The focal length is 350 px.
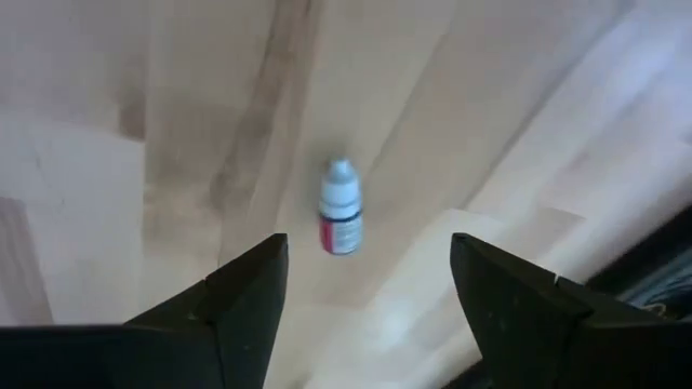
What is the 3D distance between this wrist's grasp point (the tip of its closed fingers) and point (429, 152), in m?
0.061

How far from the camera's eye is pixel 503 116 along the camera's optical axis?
0.469 feet

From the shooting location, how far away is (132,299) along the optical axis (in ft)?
0.635

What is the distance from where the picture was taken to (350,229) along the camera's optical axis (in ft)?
0.490

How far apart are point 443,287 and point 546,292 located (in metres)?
0.160

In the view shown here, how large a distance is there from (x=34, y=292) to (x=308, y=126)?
171 mm

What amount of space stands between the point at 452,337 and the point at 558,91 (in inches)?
8.00

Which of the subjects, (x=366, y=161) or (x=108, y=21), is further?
(x=366, y=161)

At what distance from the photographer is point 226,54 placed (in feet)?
0.375

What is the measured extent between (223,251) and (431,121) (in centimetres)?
11.7

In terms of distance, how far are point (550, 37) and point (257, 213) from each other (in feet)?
0.445

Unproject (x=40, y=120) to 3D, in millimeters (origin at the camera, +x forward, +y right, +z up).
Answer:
(121, -106, 25)

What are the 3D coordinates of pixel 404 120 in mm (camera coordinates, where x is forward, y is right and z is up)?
(139, 24, 28)

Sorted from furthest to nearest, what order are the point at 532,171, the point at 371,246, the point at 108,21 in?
the point at 371,246, the point at 532,171, the point at 108,21

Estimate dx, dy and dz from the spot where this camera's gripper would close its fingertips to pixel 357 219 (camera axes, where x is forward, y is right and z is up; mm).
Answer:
(40, -5, 7)

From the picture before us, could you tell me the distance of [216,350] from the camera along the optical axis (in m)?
0.058

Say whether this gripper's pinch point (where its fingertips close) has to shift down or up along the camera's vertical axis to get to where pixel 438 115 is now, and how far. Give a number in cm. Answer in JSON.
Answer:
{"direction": "up", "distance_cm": 4.9}

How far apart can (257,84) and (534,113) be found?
11.1cm

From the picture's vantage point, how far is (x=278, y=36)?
11.3 centimetres

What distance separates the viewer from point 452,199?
0.562ft

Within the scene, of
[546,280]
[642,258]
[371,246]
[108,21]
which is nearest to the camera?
[546,280]

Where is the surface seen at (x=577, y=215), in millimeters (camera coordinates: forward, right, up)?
(191, 128, -13)

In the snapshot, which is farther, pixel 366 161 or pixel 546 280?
pixel 366 161

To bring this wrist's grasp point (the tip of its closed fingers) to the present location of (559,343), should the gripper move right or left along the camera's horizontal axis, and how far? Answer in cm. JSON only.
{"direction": "right", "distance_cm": 3.0}

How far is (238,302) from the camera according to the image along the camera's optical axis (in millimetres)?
66

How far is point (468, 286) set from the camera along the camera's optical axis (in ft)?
0.332

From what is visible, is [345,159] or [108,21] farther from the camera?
[345,159]
